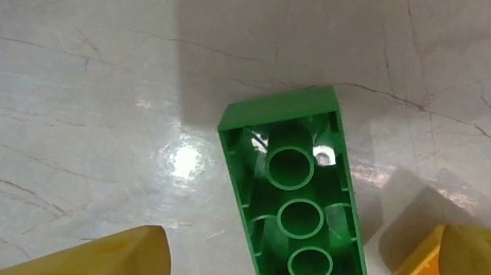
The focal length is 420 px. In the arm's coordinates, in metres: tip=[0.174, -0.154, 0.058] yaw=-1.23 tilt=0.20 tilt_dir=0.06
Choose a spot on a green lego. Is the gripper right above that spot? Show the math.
Green lego: at (282, 141)
Where the gripper would land: (297, 198)
Error right in the image ~ -0.004 m
Error up in the image ~ 0.015 m
Image right, in the arm's axes = (cos(yaw), sin(yaw)) = (cos(-1.23), sin(-1.23)) = (0.334, -0.942)
Image up, in the arm's axes = (-sin(yaw), cos(yaw)) = (0.942, 0.334)
Move = error right * image right + error up * image up = -0.004 * (0.334, -0.942) + 0.015 * (0.942, 0.334) = (0.013, 0.009) m
New position = tip + move = (0.174, -0.154) + (0.013, 0.009) = (0.187, -0.145) m
Distance to move = sqrt(0.013**2 + 0.009**2) = 0.016 m
Lined up (within 0.02 m)? 0.016 < 0.02, so yes
